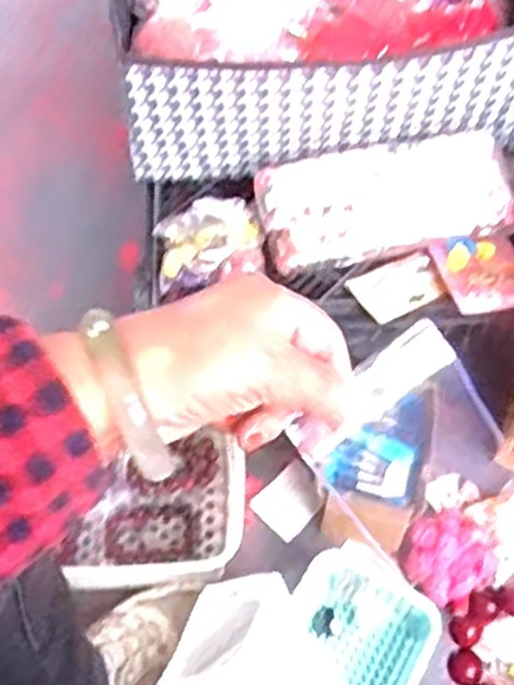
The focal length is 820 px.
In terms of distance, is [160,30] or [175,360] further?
[160,30]

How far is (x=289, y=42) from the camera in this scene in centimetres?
72.6

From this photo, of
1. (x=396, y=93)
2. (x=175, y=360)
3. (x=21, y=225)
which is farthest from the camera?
(x=21, y=225)

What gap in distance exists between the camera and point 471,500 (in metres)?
0.843

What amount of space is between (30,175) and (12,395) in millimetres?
914

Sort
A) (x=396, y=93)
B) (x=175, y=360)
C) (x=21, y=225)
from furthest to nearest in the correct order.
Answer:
1. (x=21, y=225)
2. (x=396, y=93)
3. (x=175, y=360)

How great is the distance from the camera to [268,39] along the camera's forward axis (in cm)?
72.5

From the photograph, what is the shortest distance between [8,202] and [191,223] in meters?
0.460

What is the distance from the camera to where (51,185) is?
44.87 inches

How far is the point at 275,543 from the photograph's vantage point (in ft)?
2.784

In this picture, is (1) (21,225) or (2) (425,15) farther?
(1) (21,225)

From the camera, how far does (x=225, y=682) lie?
0.677m

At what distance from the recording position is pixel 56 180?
113.9 centimetres

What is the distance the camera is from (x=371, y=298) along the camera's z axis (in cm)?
76.5

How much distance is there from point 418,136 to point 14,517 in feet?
1.980

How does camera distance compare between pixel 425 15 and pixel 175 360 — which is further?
pixel 425 15

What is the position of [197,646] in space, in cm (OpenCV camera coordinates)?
(-4.9, 24.8, 68.1)

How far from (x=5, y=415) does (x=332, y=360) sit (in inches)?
5.55

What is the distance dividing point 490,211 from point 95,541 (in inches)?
20.04

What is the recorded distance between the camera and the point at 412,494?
765mm

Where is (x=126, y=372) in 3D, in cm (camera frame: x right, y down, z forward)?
(-5.1, 1.2, 32.2)

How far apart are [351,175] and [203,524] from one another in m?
0.379

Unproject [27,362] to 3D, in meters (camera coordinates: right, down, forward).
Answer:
(-0.085, 0.007, 0.306)
